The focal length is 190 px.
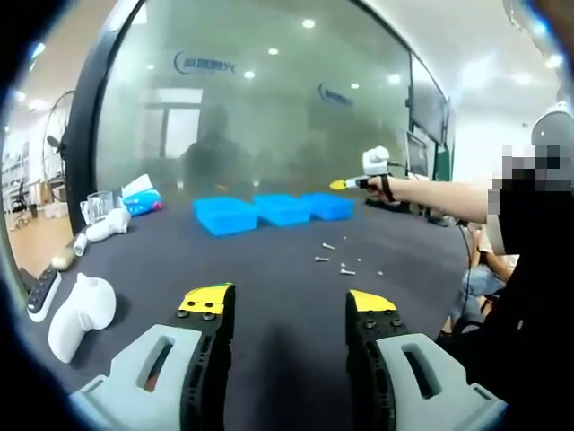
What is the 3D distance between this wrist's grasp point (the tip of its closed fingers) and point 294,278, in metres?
0.17

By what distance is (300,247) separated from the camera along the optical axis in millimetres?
399

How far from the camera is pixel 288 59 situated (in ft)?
2.10

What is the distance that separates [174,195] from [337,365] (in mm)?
673

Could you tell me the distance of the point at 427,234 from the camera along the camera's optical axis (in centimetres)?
48.3

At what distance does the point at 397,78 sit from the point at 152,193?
5.415 ft

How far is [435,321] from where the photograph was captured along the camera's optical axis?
0.533 feet

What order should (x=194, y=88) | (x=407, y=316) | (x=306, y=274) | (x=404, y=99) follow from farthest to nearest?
(x=404, y=99) > (x=194, y=88) > (x=306, y=274) > (x=407, y=316)

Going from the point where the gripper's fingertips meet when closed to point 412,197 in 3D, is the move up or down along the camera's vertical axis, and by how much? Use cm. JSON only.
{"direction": "up", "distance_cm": 8.8}

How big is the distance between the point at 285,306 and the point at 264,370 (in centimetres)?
9.7

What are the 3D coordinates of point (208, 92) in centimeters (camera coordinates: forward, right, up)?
(53.9, -30.2, 42.6)

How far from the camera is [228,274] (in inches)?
11.06

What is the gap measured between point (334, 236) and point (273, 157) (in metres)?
0.43

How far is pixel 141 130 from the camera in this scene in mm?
454

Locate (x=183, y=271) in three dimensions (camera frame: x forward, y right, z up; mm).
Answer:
(268, -181, -99)

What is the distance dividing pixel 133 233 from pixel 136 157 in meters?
0.28

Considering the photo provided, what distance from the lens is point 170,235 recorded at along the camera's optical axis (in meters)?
0.40

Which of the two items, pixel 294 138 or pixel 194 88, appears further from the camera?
pixel 294 138

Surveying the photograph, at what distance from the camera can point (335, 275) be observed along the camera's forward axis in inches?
11.63

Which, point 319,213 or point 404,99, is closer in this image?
point 319,213

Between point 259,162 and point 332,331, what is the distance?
64.9 cm

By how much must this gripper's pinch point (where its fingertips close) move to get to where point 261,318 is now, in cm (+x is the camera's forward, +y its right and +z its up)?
(7.1, -3.4, -7.4)

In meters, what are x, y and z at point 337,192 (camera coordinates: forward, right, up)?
(0.955, 0.231, 0.098)

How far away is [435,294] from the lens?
217 millimetres

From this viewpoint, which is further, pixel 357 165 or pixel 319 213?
pixel 357 165

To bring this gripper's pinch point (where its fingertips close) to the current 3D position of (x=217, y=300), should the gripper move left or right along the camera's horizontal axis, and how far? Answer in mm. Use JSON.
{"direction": "left", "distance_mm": 35}

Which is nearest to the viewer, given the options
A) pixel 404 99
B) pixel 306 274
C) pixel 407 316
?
pixel 407 316
